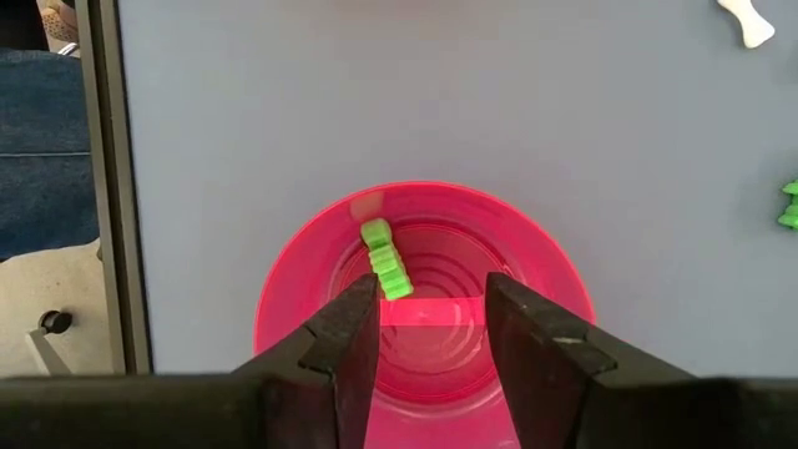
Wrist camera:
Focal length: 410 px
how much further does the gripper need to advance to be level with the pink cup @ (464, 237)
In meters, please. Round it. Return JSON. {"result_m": 0.07}
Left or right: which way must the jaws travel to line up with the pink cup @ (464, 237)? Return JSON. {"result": "right"}
